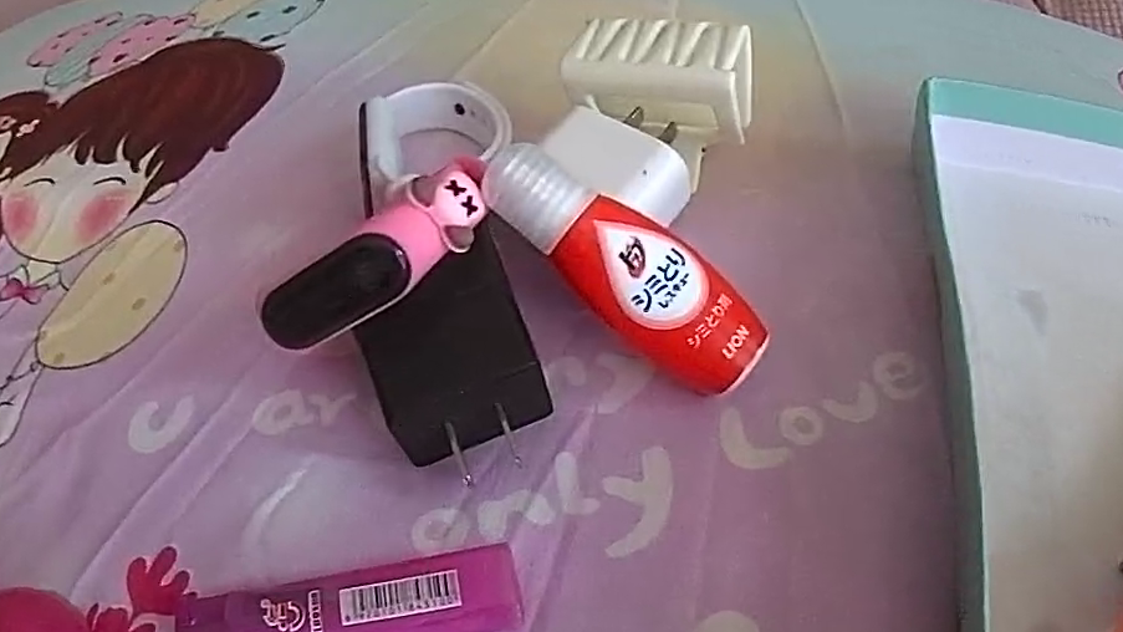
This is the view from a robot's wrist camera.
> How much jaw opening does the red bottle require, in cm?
About 2.4cm
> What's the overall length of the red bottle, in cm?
About 7.5cm
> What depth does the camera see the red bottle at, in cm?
About 16.6cm
